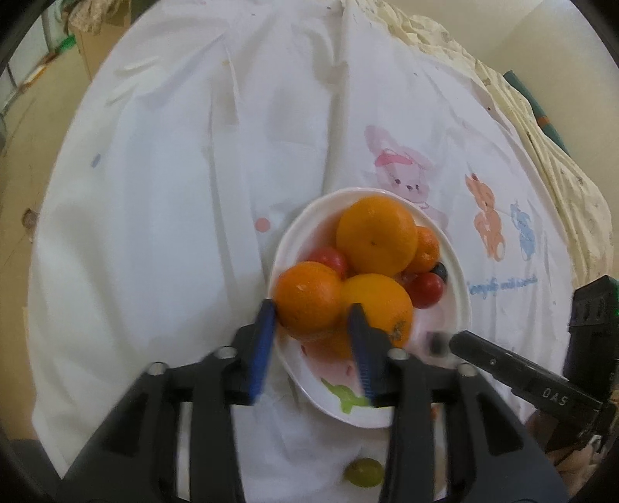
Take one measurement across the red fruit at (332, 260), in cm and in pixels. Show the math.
Real span: about 2.7 cm
Edges: (313, 250), (347, 268)
Span in the image = sqrt((347 - 313)^2 + (268 - 250)^2) = 38 px
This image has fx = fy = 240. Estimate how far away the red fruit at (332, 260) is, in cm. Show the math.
Depth = focal length * real span / span in the image = 240 * 2.7 / 38 = 17.1 cm
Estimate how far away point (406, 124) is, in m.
0.272
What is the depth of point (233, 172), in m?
0.163
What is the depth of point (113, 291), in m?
0.099
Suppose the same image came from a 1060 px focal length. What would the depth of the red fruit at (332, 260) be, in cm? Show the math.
Depth = focal length * real span / span in the image = 1060 * 2.7 / 38 = 75.3 cm
